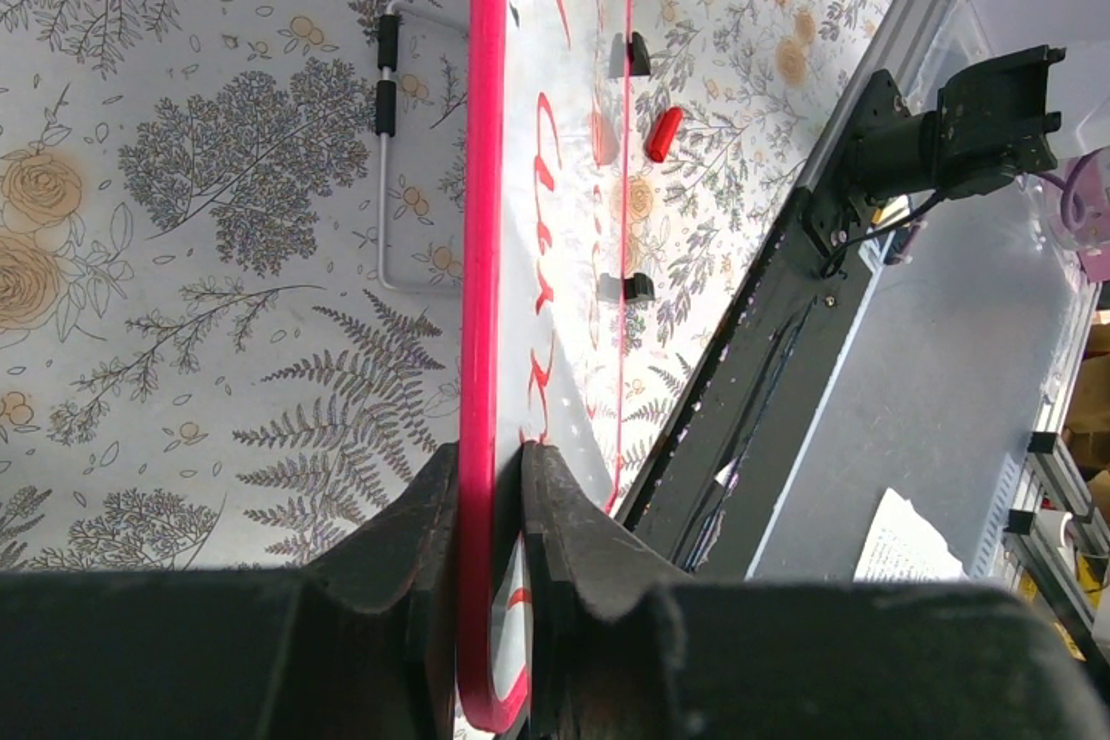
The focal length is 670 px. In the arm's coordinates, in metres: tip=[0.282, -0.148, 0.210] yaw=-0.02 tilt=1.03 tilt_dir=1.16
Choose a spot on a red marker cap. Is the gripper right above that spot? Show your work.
Red marker cap: at (668, 124)
Where the gripper would land: (284, 432)
Gap right in the image: about 0.249 m
Gap up in the image: about 0.206 m
Image right, in the arm's axes = (cos(yaw), sin(yaw)) = (cos(-0.02), sin(-0.02)) = (1.000, -0.020)
Image up, in the arm's axes = (-sin(yaw), cos(yaw)) = (0.020, 1.000)
Move = gap right * image right + gap up * image up = 0.249 * (1.000, -0.020) + 0.206 * (0.020, 1.000) = (0.253, 0.201) m
New position = tip + move = (0.282, -0.148) + (0.253, 0.201) = (0.535, 0.053) m
Distance to move = sqrt(0.253^2 + 0.201^2) = 0.323 m
Lined up (within 0.02 m)? 0.323 >= 0.02, so no
